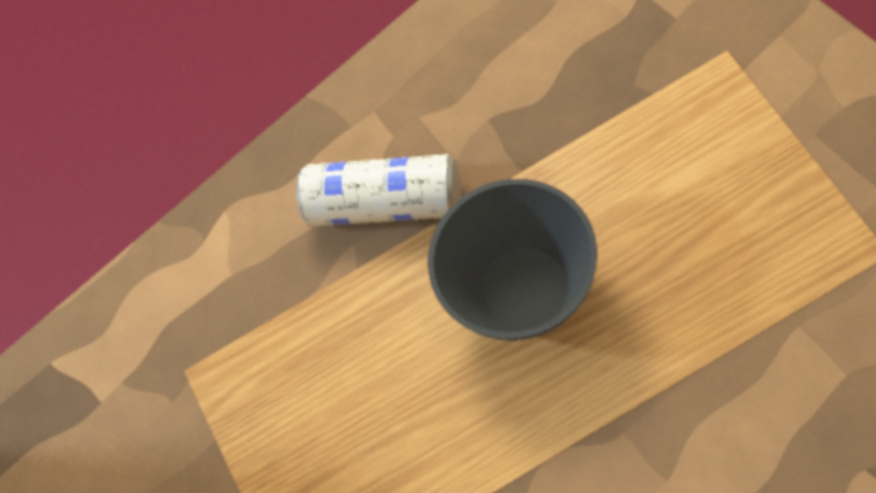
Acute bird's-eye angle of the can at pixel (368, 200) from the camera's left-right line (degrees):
1
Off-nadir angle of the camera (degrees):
25
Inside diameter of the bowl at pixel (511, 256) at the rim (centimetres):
12
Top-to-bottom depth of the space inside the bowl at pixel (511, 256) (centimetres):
7
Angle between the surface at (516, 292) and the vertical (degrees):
90
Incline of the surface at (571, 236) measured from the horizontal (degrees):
67
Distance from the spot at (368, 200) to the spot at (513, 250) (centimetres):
13
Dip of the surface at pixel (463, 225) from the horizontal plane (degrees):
72
